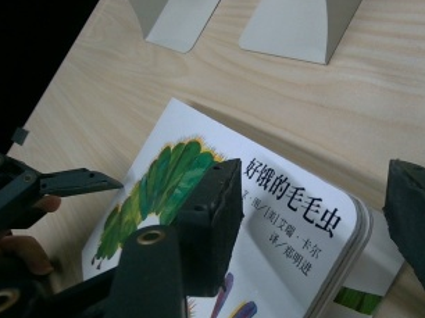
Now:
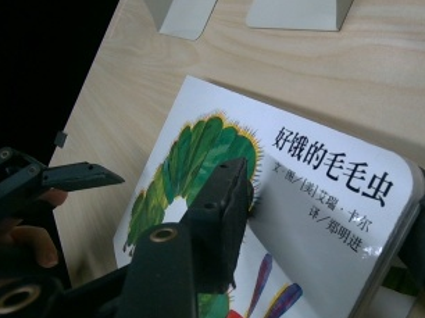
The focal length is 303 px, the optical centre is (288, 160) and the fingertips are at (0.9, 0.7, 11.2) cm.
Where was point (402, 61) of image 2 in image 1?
[380, 98]
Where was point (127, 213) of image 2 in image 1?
[99, 226]
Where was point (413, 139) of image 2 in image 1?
[381, 170]
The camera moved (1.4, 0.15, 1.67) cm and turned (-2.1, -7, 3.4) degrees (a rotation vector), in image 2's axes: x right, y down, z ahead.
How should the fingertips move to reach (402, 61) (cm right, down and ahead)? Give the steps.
Match in image 1: (380, 98)
Lens distortion: small
Corrected for the turn = (380, 98) rotated by (2.1, 7, -3.4) degrees = (419, 76)
Parallax in x = 419 - 402 = 17 px
Pixels from centre = 419 - 288 = 131 px
Depth = (focal length · move right - pixels from centre · move ahead) / parallax = (303 · 1.4 - 131 · 1.67) / 17 = (424.2 - 218.77) / 17 = 205.43 / 17 = 12.1 cm
Right of the camera = (x - centre x) · depth / focal length = (402 - 288) · 12.1 / 303 = 4.6 cm
Down from the camera = (y - centre y) · depth / focal length = (61 - 160) · 12.1 / 303 = -4.0 cm
Offset = (right, down, depth) - fingertips = (4.6, -4.0, 12.1) - (0.9, 0.7, 11.2) = (3.7, -4.7, 0.9) cm
Would the fingertips close on that exact spot? no
